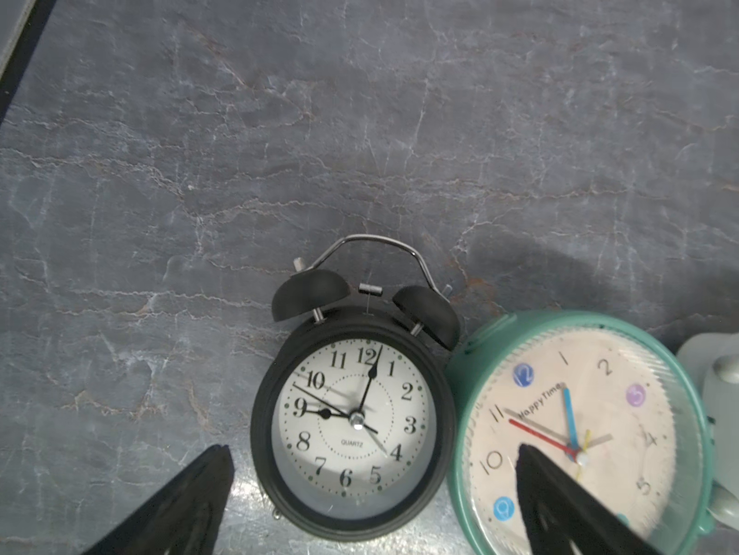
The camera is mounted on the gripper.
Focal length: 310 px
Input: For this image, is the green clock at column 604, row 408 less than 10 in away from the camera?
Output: yes
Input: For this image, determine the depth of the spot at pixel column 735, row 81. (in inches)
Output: 7.5 in
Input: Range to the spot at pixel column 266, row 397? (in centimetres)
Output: 12.1 cm
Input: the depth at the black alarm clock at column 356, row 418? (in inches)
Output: 5.1 in
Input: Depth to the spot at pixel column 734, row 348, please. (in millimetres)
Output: 146 mm
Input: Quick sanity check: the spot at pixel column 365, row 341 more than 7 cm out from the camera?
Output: yes
